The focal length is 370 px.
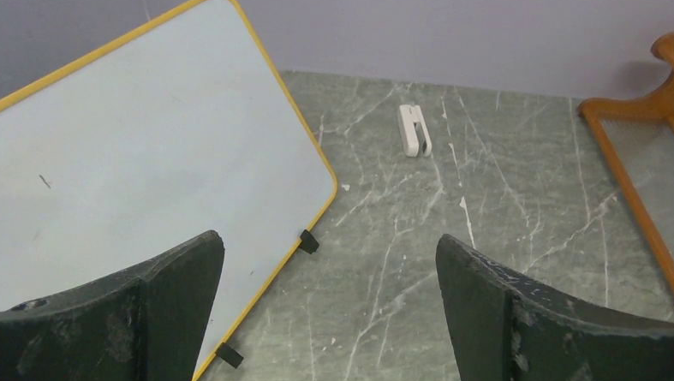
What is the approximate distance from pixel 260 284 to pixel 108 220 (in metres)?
0.174

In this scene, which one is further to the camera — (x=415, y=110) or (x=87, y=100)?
(x=415, y=110)

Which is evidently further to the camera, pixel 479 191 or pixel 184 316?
pixel 479 191

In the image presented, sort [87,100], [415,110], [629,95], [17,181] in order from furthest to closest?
[629,95]
[415,110]
[87,100]
[17,181]

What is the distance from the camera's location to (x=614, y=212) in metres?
0.567

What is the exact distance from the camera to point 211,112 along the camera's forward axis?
370mm

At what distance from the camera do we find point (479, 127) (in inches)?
25.92

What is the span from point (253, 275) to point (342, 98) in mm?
385

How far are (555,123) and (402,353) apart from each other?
52.9cm

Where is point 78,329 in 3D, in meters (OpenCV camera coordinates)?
(-0.048, 0.026, 0.068)

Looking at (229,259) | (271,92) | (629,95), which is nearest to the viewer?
(229,259)

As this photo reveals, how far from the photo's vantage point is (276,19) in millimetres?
642

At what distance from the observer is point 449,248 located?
0.421ft

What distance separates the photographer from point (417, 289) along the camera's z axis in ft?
1.523

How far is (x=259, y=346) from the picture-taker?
41.0 centimetres

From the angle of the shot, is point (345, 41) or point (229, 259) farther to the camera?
point (345, 41)

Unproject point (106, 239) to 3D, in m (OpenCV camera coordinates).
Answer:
(-0.189, 0.040, 0.303)

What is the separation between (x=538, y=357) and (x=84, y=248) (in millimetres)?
326

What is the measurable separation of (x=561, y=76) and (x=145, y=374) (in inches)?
32.35

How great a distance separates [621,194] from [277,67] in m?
0.641

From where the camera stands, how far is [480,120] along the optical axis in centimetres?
67.2

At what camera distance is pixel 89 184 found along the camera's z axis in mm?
294

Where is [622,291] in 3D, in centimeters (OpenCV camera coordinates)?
(38.6, 13.7, 48.6)
